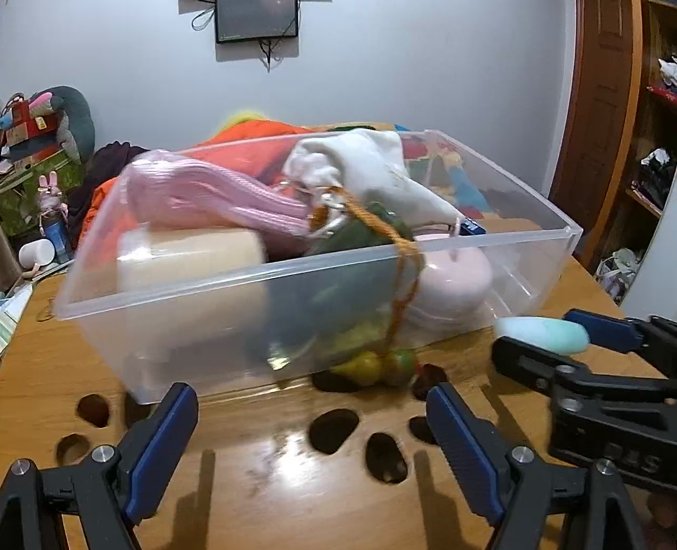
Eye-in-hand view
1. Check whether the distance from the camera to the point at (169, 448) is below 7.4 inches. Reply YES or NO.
YES
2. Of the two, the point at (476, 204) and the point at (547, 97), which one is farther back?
point at (547, 97)
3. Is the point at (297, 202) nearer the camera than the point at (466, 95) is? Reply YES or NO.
YES
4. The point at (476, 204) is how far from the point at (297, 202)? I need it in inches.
5.6
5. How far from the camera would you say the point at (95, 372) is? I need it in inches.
5.6
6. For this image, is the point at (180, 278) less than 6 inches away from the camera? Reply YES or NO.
YES
